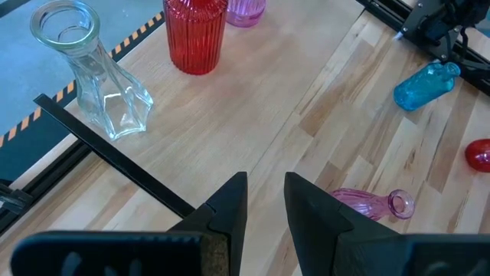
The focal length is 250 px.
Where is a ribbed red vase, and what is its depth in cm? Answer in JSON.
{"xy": [194, 16], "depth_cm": 22.6}
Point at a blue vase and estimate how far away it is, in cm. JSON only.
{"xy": [431, 83], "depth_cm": 45.6}
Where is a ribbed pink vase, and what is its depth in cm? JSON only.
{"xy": [246, 16], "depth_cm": 31.5}
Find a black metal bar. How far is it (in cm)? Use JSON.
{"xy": [108, 152], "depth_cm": 21.9}
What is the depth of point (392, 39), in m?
0.588
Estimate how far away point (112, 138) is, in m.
0.248
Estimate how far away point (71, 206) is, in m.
0.353
